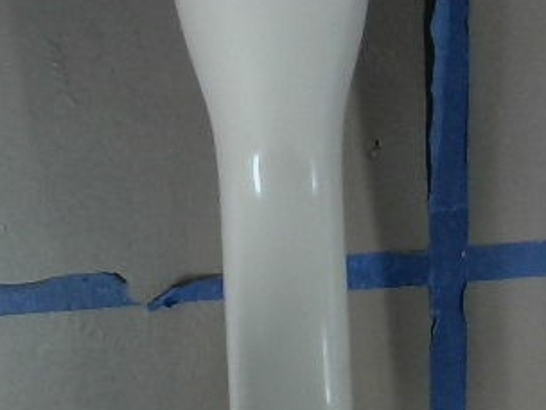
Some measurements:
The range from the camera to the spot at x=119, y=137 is 20.5 cm.
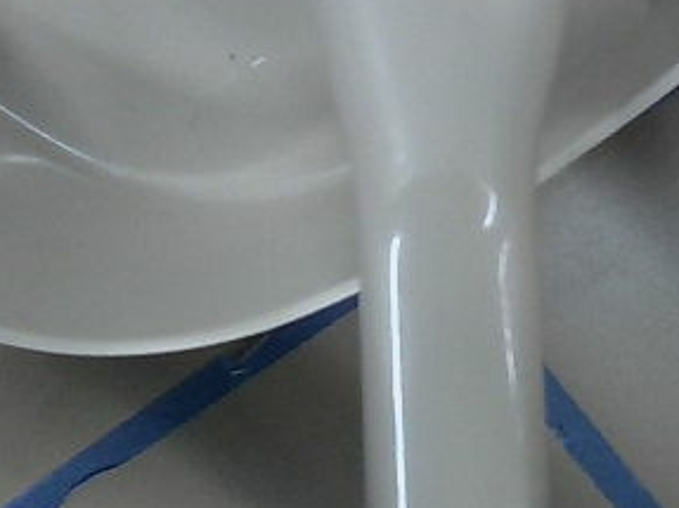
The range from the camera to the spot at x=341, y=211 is 21.4 cm.
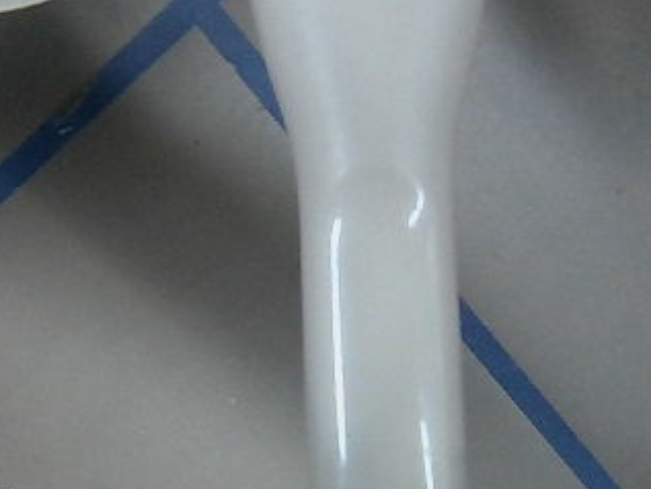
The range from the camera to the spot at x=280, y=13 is 14.2 cm.
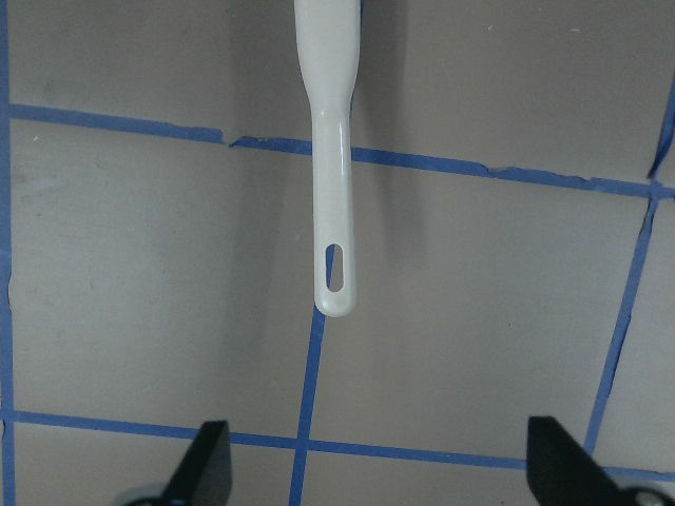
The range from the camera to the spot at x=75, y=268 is 36.6 cm.
